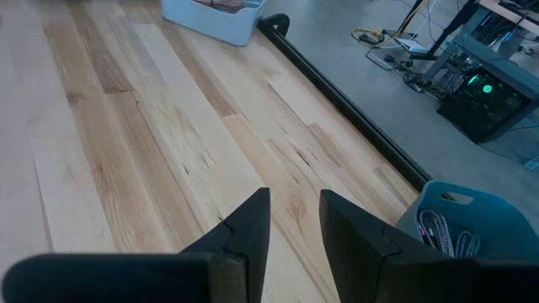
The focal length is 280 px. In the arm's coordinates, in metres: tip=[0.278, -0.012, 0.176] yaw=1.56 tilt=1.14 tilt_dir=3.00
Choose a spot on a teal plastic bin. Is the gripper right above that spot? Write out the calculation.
Teal plastic bin: at (487, 217)
Spot straight below the gripper: below the picture
Error right in the picture ≈ 0.327 m
Error up in the picture ≈ 0.126 m
Picture right, in the arm's axes = (cos(yaw), sin(yaw)) = (cos(1.56), sin(1.56)) = (0.011, 1.000)
Picture up, in the arm's axes = (-sin(yaw), cos(yaw)) = (-1.000, 0.011)
Move = error right × picture right + error up × picture up = 0.327 × (0.011, 1.000) + 0.126 × (-1.000, 0.011) = (-0.122, 0.328) m
New position = tip + move = (0.278, -0.012) + (-0.122, 0.328) = (0.156, 0.316) m
Length of the move = √((-0.122)² + 0.328²) = 0.350 m
Lined up (within 0.02 m)? 0.350 ≥ 0.02, so no
